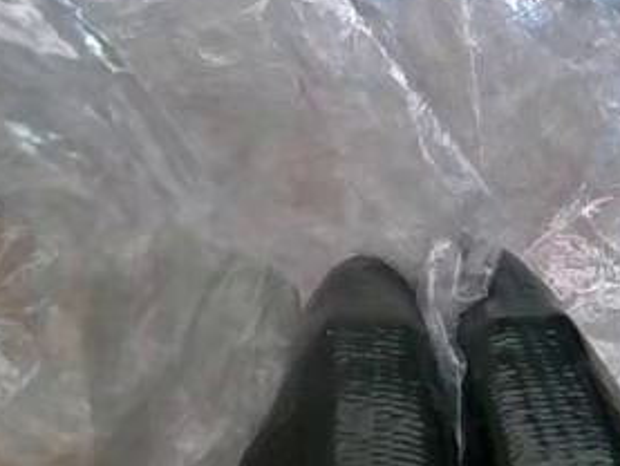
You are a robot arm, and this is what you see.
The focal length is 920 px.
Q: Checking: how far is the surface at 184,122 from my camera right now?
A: Approximately 11.1 centimeters.
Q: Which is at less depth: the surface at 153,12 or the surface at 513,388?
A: The surface at 513,388.
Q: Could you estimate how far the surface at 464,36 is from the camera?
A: Approximately 12.1 centimeters.
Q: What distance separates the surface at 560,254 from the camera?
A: Approximately 11.1 centimeters.
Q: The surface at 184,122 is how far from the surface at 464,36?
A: Approximately 3.9 centimeters.
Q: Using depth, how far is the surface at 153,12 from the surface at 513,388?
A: Approximately 7.1 centimeters.
